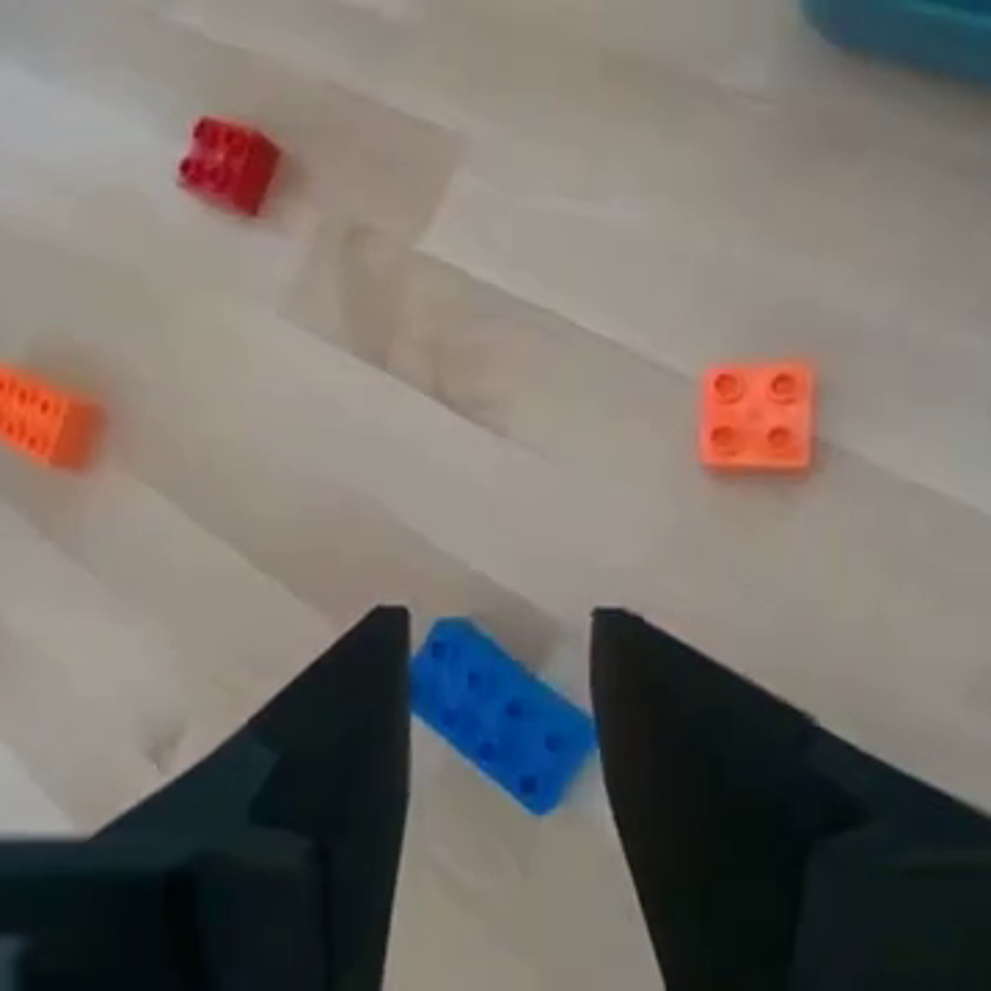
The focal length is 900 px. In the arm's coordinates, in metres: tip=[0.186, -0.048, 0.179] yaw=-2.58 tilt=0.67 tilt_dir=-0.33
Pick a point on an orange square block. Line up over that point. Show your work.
Orange square block: pixel (752, 417)
Spot straight below the gripper: (728, 631)
Gap right in the image ≈ 0.013 m
Gap up in the image ≈ 0.065 m
Image right, in the arm's axes = (cos(yaw), sin(yaw)) = (cos(-2.58), sin(-2.58)) = (-0.846, -0.533)
Image up, in the arm's axes = (-sin(yaw), cos(yaw)) = (0.533, -0.846)
Move = gap right × image right + gap up × image up = 0.013 × (-0.846, -0.533) + 0.065 × (0.533, -0.846) = (0.024, -0.062) m
Goal = tip + move = (0.186, -0.048) + (0.024, -0.062) = (0.210, -0.110) m
Distance to move = √(0.024² + (-0.062)²) = 0.066 m
Lined up to begin with (within 0.02 m)? 0.066 ≥ 0.02, so no
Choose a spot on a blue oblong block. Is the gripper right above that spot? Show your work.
Blue oblong block: pixel (502, 714)
Spot straight below the gripper: (728, 631)
Gap right in the image ≈ -0.068 m
Gap up in the image ≈ -0.027 m
Image right, in the arm's axes = (cos(yaw), sin(yaw)) = (cos(-2.58), sin(-2.58)) = (-0.846, -0.533)
Image up, in the arm's axes = (-sin(yaw), cos(yaw)) = (0.533, -0.846)
Move = gap right × image right + gap up × image up = -0.068 × (-0.846, -0.533) + (-0.027) × (0.533, -0.846) = (0.043, 0.059) m
Goal = tip + move = (0.186, -0.048) + (0.043, 0.059) = (0.229, 0.011) m
Distance to move = √(0.043² + 0.059²) = 0.073 m
Lined up (within 0.02 m)? 0.073 ≥ 0.02, so no
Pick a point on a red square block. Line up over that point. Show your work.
Red square block: pixel (232, 166)
Spot straight below the gripper: (728, 631)
Gap right in the image ≈ -0.184 m
Gap up in the image ≈ 0.190 m
Image right, in the arm's axes = (cos(yaw), sin(yaw)) = (cos(-2.58), sin(-2.58)) = (-0.846, -0.533)
Image up, in the arm's axes = (-sin(yaw), cos(yaw)) = (0.533, -0.846)
Move = gap right × image right + gap up × image up = -0.184 × (-0.846, -0.533) + 0.190 × (0.533, -0.846) = (0.257, -0.063) m
Goal = tip + move = (0.186, -0.048) + (0.257, -0.063) = (0.443, -0.111) m
Distance to move = √(0.257² + (-0.063)²) = 0.265 m
Lined up to begin with (within 0.02 m)? 0.265 ≥ 0.02, so no
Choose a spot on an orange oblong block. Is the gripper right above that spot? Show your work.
Orange oblong block: pixel (31, 414)
Spot straight below the gripper: (728, 631)
Gap right in the image ≈ -0.292 m
Gap up in the image ≈ 0.096 m
Image right, in the arm's axes = (cos(yaw), sin(yaw)) = (cos(-2.58), sin(-2.58)) = (-0.846, -0.533)
Image up, in the arm's axes = (-sin(yaw), cos(yaw)) = (0.533, -0.846)
Move = gap right × image right + gap up × image up = -0.292 × (-0.846, -0.533) + 0.096 × (0.533, -0.846) = (0.298, 0.074) m
Goal = tip + move = (0.186, -0.048) + (0.298, 0.074) = (0.484, 0.026) m
Distance to move = √(0.298² + 0.074²) = 0.307 m
Lined up (within 0.02 m)? 0.307 ≥ 0.02, so no
